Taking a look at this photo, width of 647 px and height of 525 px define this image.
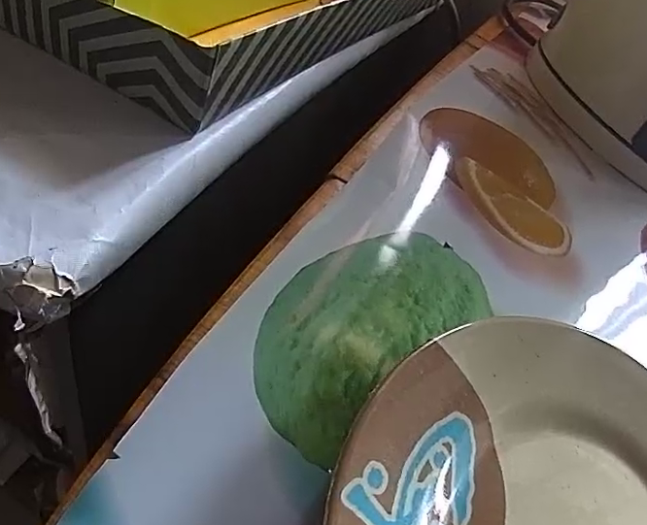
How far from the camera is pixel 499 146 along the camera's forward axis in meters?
0.254

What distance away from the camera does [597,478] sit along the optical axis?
148mm

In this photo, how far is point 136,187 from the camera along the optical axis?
18.2cm

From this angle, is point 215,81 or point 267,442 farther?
point 215,81

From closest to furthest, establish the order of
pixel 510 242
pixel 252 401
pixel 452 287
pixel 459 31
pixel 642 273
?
pixel 252 401 < pixel 452 287 < pixel 510 242 < pixel 642 273 < pixel 459 31

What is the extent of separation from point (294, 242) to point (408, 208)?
1.82 inches

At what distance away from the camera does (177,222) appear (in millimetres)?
208

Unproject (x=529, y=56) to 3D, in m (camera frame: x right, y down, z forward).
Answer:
(0.118, -0.128, 0.328)

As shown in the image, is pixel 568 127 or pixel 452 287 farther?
pixel 568 127

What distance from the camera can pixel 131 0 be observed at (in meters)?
0.193

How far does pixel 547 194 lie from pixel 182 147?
0.491 ft

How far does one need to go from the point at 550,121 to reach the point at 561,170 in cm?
4.3

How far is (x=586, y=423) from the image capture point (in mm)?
155

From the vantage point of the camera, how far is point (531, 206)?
0.234m

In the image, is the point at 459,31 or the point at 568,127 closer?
the point at 568,127

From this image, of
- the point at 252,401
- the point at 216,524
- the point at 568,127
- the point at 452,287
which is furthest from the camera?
the point at 568,127

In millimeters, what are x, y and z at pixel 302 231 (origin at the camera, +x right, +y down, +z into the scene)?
(-7, -10, 187)

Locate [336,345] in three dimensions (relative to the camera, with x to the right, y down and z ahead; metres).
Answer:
(0.004, 0.023, 0.162)

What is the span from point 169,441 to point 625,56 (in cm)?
27.2

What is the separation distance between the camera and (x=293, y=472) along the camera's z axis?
5.35 inches

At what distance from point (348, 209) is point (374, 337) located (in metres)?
0.050

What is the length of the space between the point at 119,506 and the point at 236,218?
4.75 inches

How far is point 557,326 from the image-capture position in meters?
0.163
